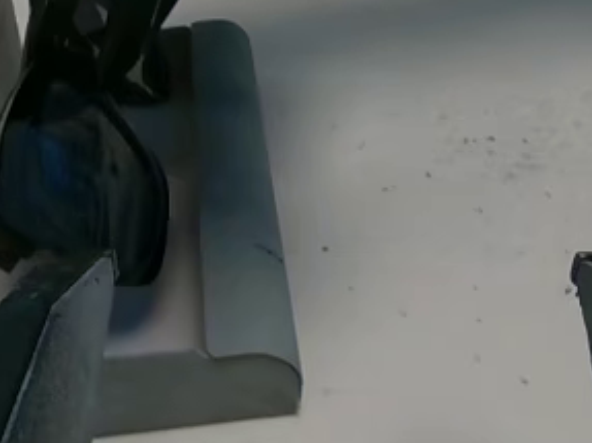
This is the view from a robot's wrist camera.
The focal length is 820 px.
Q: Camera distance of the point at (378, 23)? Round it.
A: 33 centimetres
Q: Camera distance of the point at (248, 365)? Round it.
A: 19 centimetres
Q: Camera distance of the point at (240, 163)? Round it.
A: 23 centimetres
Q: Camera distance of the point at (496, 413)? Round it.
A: 19 centimetres
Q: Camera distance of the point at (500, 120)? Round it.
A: 27 centimetres
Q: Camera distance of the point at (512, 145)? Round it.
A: 26 centimetres
